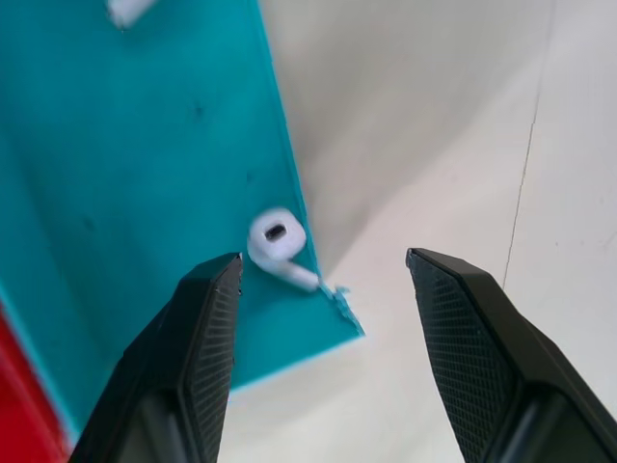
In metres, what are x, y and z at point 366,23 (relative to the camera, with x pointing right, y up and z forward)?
(0.023, 0.076, 0.138)

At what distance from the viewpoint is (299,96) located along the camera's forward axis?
0.440 feet

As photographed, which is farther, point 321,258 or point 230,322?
point 321,258

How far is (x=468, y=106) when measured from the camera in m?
0.160

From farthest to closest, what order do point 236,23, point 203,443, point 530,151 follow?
1. point 530,151
2. point 236,23
3. point 203,443

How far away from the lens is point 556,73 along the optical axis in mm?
172

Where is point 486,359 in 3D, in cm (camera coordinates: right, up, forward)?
(3.1, -2.2, 6.4)

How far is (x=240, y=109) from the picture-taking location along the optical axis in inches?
5.05

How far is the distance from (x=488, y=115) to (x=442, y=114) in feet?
0.079

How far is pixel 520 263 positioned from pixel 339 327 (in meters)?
0.110

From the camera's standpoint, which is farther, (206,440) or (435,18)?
(435,18)

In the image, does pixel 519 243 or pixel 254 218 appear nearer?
pixel 254 218

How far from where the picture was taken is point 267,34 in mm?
125

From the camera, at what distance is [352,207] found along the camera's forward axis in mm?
151

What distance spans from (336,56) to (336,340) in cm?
10.2

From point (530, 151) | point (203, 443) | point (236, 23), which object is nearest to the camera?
point (203, 443)

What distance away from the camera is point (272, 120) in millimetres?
133

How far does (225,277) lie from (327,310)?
6.6cm

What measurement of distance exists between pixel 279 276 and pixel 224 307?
0.059m

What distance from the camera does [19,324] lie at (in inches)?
3.72

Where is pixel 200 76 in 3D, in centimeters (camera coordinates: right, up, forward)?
(-3.3, 5.0, 12.2)

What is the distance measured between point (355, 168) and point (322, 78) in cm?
3.5

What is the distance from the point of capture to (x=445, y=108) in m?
0.157
